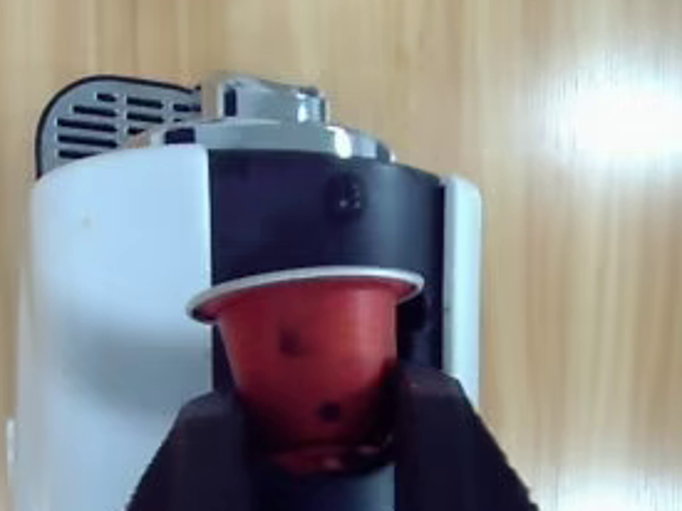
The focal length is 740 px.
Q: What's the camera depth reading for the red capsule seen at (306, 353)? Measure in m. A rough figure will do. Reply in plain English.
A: The red capsule seen at (306, 353) appears at a camera distance of 0.11 m.
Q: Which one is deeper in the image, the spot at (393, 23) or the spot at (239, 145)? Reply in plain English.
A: As for the spot at (239, 145) and the spot at (393, 23), the farther away is the spot at (393, 23).
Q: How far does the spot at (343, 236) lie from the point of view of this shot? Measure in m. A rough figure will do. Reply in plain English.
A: The distance from the camera to the spot at (343, 236) is 0.14 m.
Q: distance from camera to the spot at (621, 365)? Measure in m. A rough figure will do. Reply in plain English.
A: The camera depth at the spot at (621, 365) is 0.46 m.
